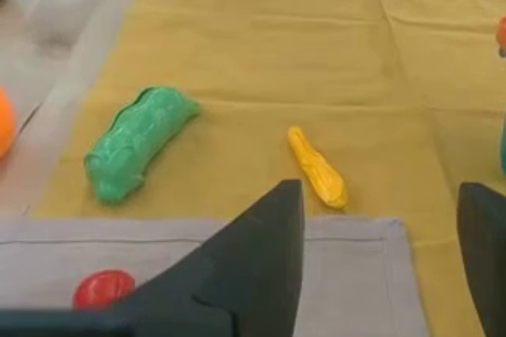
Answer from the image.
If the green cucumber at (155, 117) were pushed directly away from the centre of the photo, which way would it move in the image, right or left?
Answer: left
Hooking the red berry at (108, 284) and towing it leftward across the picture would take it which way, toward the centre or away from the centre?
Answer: away from the centre
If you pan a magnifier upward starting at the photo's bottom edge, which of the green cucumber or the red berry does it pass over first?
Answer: the red berry
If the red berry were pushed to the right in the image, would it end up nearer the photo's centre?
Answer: yes
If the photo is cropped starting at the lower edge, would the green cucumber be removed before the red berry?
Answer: no
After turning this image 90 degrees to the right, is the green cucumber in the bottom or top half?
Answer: top
